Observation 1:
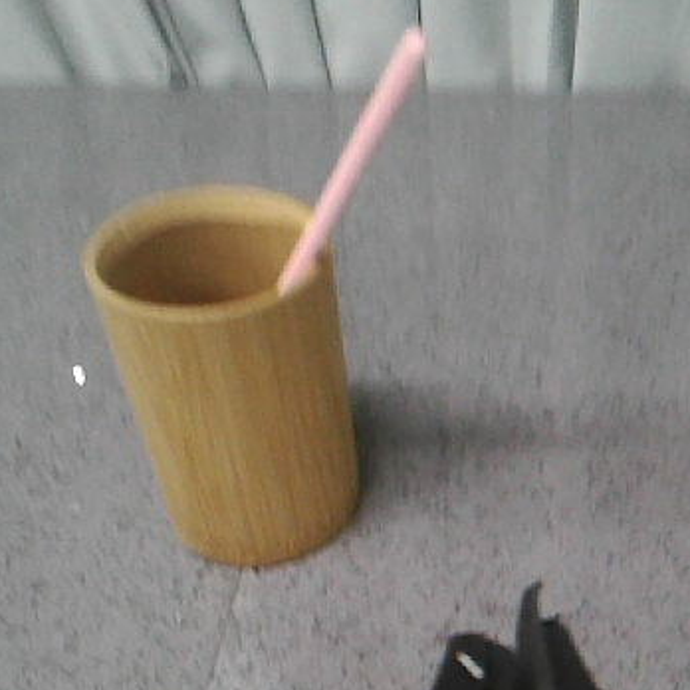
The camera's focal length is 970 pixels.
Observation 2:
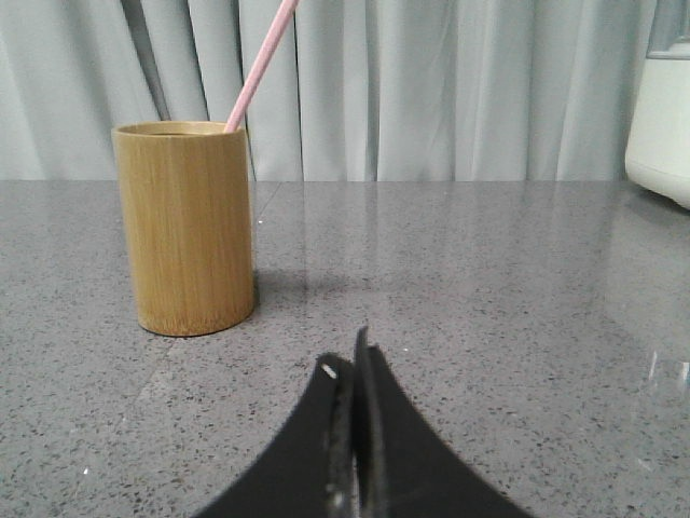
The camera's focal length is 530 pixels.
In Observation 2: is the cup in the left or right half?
Left.
